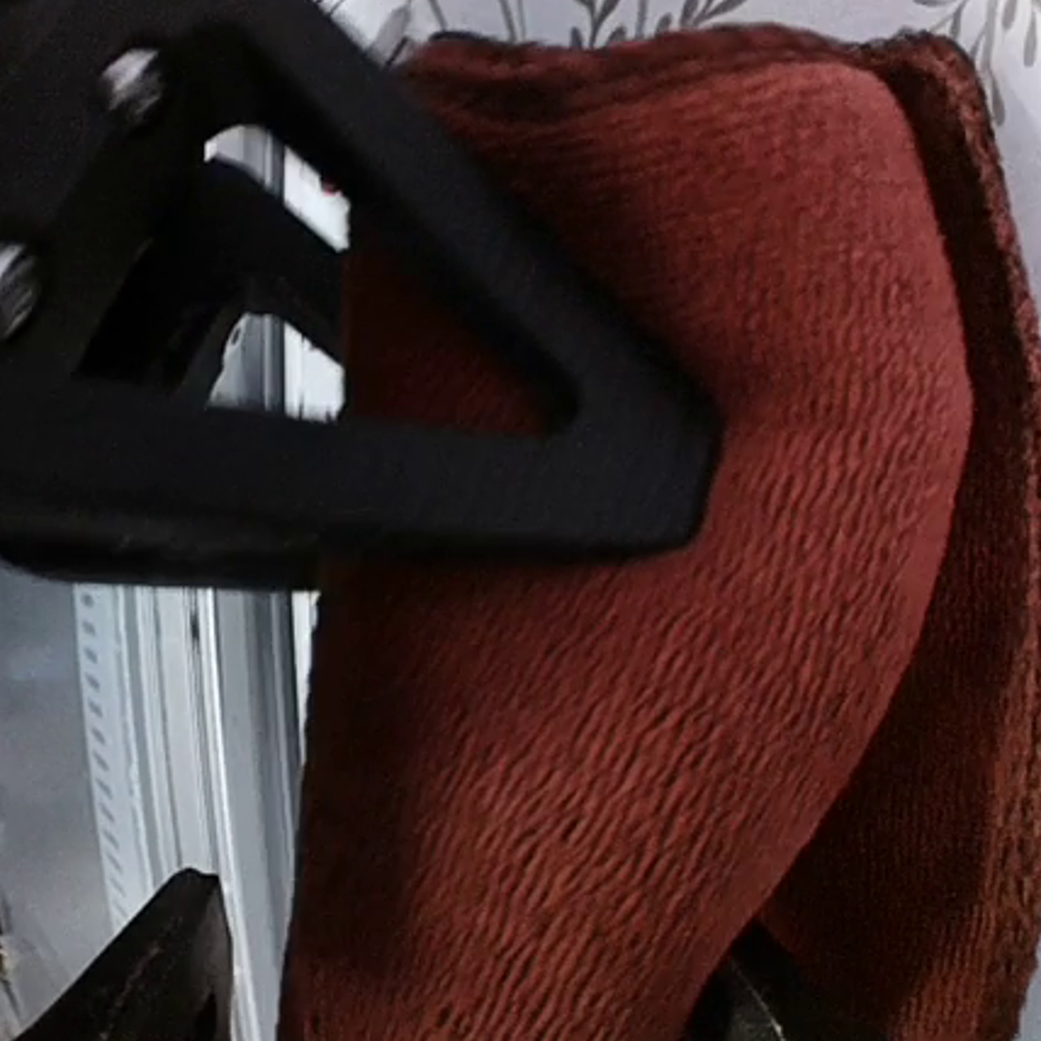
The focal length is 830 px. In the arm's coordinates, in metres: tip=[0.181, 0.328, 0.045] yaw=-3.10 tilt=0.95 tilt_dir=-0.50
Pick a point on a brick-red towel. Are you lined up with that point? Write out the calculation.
Brick-red towel: pixel (580, 769)
Spot straight below the gripper: (435, 907)
Offset right in the picture: about 0.029 m
Offset up in the picture: about 0.029 m
Picture right, in the arm's axes = (cos(yaw), sin(yaw)) = (cos(-3.10), sin(-3.10)) = (-0.999, -0.042)
Picture up, in the arm's axes = (-sin(yaw), cos(yaw)) = (0.042, -0.999)
Move = offset right * picture right + offset up * picture up = 0.029 * (-0.999, -0.042) + 0.029 * (0.042, -0.999) = (-0.028, -0.030) m
New position = tip + move = (0.181, 0.328) + (-0.028, -0.030) = (0.153, 0.298) m
Distance to move = sqrt((-0.028)^2 + (-0.030)^2) = 0.041 m
Lined up (within 0.02 m)? 0.041 >= 0.02, so no
